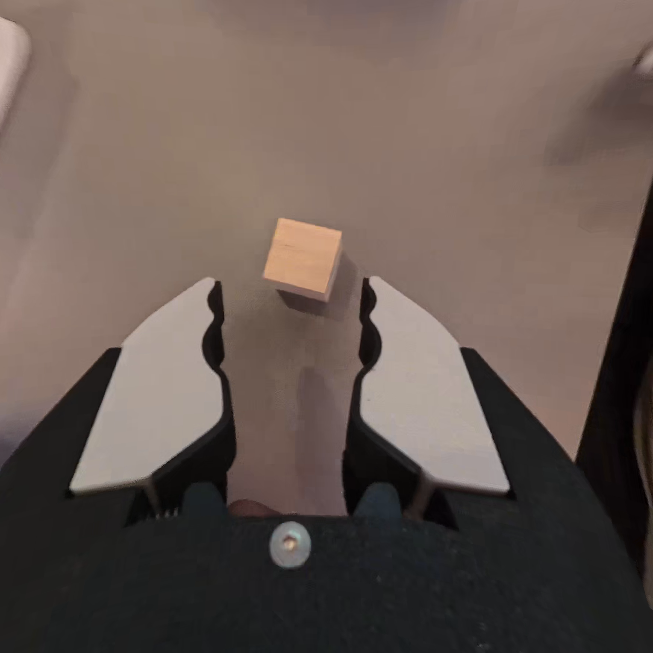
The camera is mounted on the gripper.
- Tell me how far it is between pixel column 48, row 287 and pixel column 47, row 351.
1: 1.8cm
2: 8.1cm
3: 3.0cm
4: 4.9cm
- 4
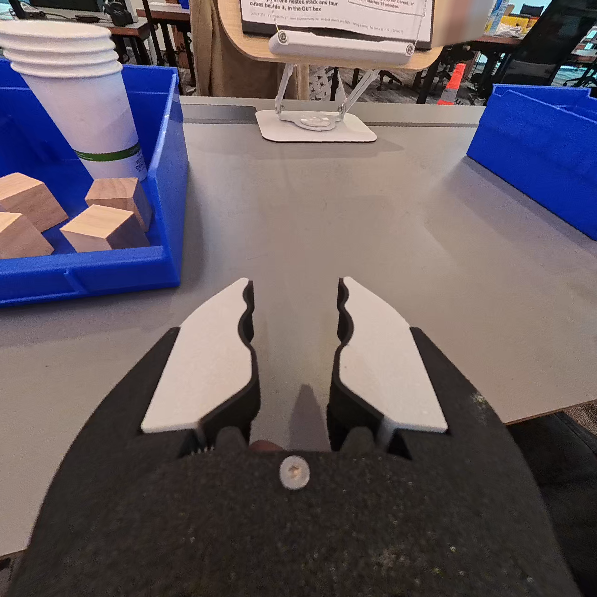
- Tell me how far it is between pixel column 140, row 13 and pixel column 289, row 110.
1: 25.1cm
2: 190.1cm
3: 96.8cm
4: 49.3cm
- 2
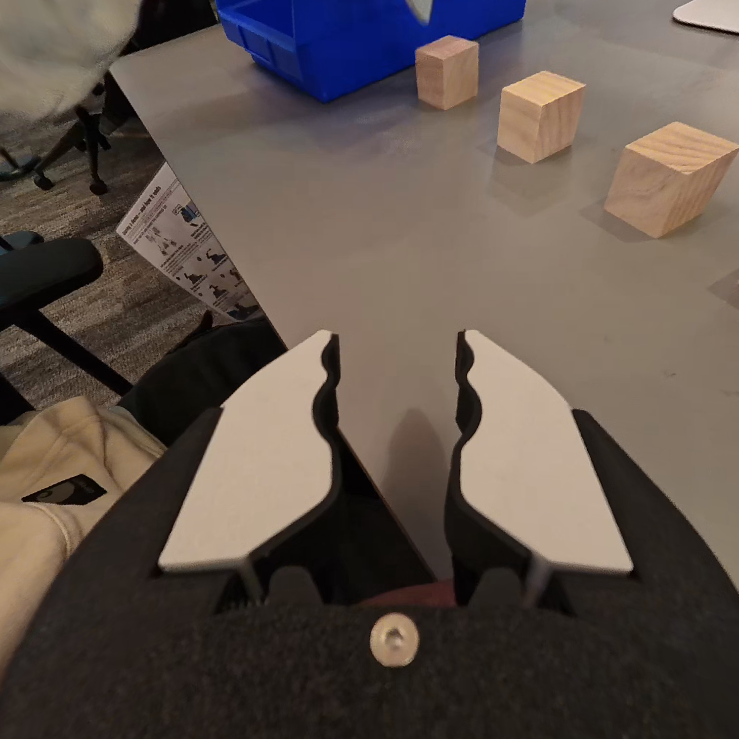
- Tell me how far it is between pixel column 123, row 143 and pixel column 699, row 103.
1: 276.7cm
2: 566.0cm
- 1
